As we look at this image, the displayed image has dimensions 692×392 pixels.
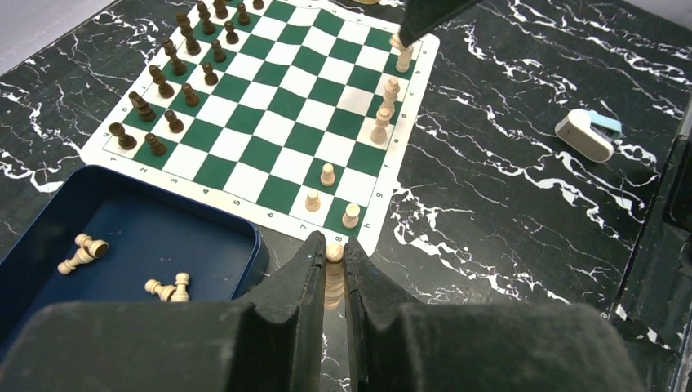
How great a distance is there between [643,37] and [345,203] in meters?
0.513

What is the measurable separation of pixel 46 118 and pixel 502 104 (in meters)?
0.540

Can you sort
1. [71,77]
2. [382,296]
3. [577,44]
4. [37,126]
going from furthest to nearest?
[577,44] > [71,77] > [37,126] > [382,296]

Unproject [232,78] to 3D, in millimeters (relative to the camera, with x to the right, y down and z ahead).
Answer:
(-131, -148, 432)

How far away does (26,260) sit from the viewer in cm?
29.2

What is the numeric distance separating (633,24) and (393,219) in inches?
19.48

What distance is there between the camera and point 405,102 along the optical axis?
1.414 feet

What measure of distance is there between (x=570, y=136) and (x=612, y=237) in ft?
0.401

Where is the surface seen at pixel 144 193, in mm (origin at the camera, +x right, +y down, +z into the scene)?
(-190, -6, 343)

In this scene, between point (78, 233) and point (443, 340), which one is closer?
point (443, 340)

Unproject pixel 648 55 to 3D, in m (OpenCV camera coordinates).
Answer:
(0.434, -0.203, 0.490)

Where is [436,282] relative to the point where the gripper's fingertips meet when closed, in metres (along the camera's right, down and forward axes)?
(0.097, 0.063, 0.193)

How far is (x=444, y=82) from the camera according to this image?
0.448 m

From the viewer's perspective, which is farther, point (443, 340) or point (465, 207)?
point (465, 207)

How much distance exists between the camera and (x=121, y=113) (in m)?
0.404

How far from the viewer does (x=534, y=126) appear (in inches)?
16.83

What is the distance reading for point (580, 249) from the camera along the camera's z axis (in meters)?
0.364

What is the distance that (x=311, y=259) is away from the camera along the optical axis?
110 millimetres

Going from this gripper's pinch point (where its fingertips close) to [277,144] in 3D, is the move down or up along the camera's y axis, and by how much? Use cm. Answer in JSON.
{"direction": "up", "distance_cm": 7.9}

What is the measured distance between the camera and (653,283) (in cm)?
35.2

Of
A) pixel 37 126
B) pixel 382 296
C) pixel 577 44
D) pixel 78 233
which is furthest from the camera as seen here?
pixel 577 44

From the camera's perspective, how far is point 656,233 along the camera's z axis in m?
0.376

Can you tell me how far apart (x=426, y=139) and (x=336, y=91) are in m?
0.124

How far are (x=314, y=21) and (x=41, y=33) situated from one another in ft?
1.152

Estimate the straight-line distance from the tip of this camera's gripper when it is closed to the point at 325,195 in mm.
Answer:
226

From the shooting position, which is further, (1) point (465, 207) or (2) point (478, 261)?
(1) point (465, 207)

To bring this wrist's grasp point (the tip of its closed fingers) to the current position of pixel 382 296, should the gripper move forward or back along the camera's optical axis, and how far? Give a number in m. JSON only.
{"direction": "back", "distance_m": 0.068}
